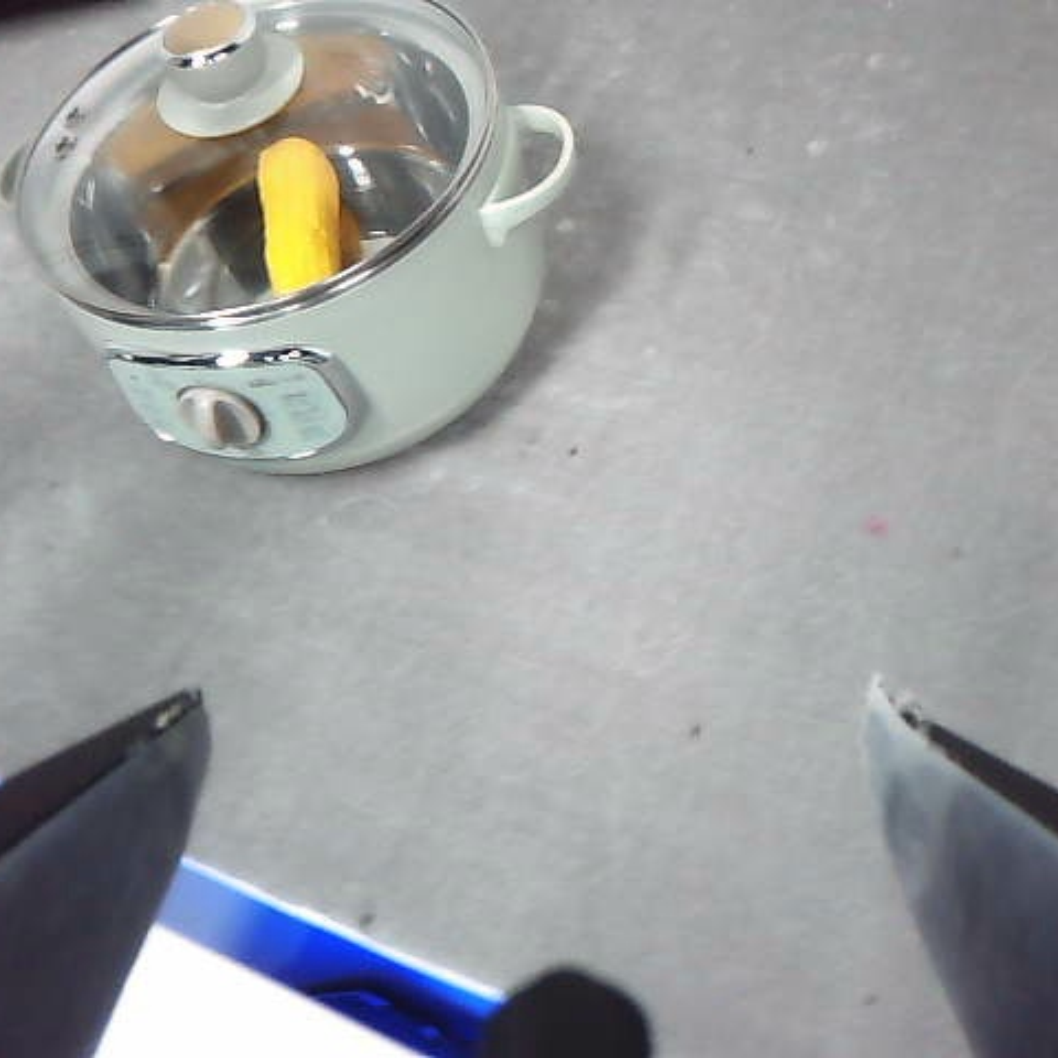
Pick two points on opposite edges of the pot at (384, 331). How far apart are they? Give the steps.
Actual span ≈ 25.1 cm
Edge pixels: (124, 395), (480, 40)
Span in the image = √((480 − 124)² + (395 − 40)²) = 503 px
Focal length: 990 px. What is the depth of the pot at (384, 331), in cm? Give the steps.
Distance = focal length × actual span / span in the image = 990 × 25.1 / 503 = 49.4 cm
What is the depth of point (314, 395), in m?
0.468
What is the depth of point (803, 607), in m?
0.464
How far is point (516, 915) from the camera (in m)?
0.416
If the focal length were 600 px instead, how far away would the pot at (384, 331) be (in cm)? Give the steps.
Distance = focal length × actual span / span in the image = 600 × 25.1 / 503 = 29.9 cm
